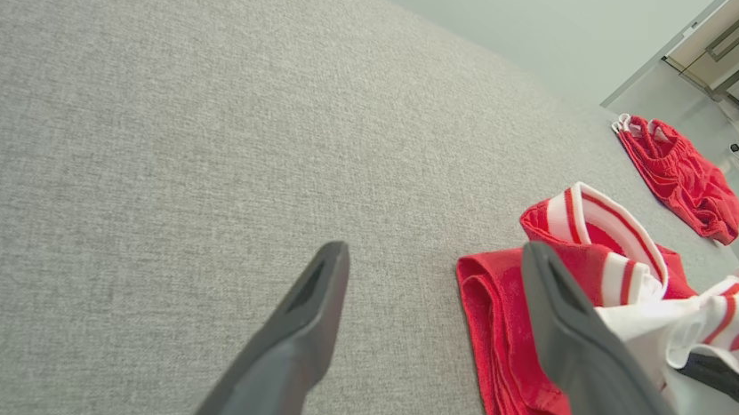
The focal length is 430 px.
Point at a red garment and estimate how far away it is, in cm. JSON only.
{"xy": [683, 178], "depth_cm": 49.3}
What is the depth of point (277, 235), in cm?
18.7
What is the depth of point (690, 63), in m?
3.549
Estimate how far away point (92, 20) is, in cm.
19.3
